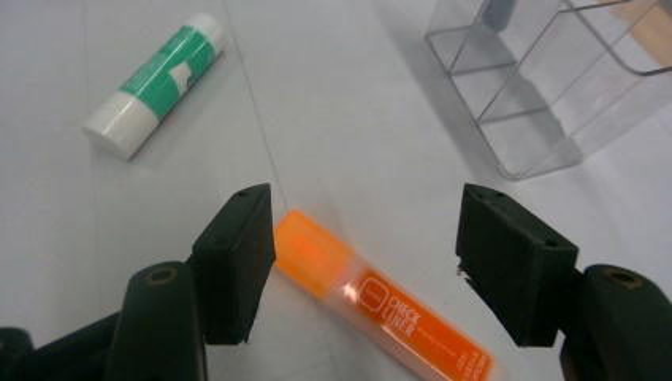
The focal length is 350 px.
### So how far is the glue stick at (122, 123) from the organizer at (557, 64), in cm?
20.4 centimetres

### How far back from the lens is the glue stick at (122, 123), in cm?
17.0 centimetres

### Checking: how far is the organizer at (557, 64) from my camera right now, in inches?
5.9 inches

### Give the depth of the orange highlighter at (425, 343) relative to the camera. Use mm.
143 millimetres

